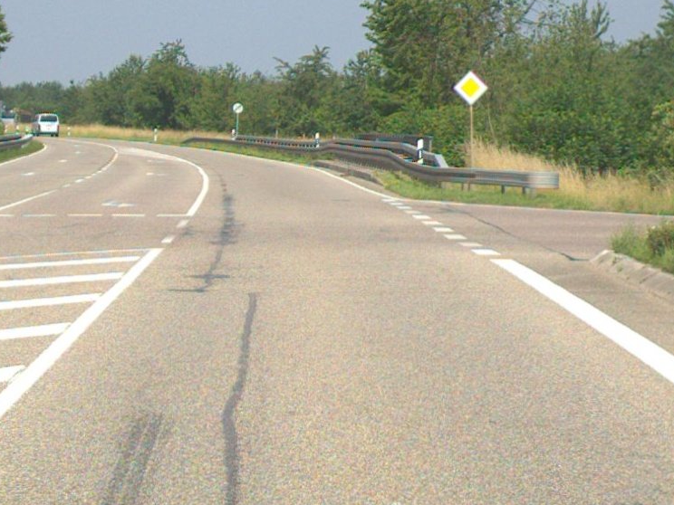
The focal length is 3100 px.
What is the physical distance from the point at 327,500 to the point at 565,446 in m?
2.62

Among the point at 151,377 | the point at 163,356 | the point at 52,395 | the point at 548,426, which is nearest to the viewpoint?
the point at 548,426

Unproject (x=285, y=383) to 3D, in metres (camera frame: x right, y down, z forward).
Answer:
(-0.31, 0.77, 18.47)

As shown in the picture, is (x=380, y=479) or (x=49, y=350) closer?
(x=380, y=479)

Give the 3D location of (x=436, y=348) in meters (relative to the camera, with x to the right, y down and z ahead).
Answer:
(0.69, 0.66, 21.49)

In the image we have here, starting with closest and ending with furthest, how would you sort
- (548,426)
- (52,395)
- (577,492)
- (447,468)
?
(577,492), (447,468), (548,426), (52,395)

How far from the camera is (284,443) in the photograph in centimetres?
1513

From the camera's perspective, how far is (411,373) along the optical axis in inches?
763

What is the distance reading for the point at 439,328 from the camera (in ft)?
77.8

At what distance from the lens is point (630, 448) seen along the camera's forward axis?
15.2 metres

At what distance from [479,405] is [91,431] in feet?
8.75

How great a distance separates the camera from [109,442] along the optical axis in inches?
588

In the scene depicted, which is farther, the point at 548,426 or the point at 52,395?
the point at 52,395

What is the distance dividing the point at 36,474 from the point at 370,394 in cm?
447

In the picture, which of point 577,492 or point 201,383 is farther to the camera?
point 201,383

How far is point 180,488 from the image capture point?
13.2 metres

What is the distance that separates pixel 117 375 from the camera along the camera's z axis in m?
19.0

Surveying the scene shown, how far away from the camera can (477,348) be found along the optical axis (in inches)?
843

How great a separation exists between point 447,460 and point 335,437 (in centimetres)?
103

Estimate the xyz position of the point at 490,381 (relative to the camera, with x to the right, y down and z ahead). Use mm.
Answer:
(938, 782, 19040)

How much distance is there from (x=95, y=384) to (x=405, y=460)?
4.14 meters

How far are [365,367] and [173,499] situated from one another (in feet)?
22.7

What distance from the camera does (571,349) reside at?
21.3 m
